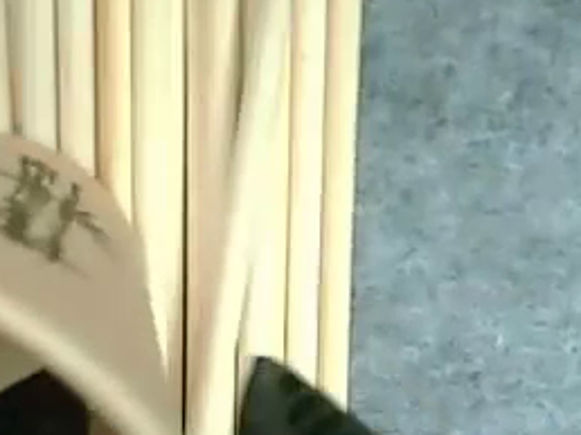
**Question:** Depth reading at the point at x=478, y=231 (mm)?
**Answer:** 184 mm

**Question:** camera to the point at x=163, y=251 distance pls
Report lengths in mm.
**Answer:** 174 mm

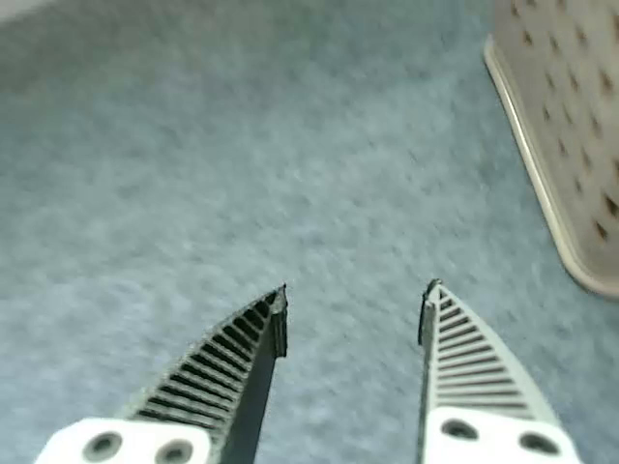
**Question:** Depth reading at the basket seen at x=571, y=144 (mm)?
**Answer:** 141 mm

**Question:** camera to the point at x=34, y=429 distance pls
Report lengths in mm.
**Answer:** 207 mm

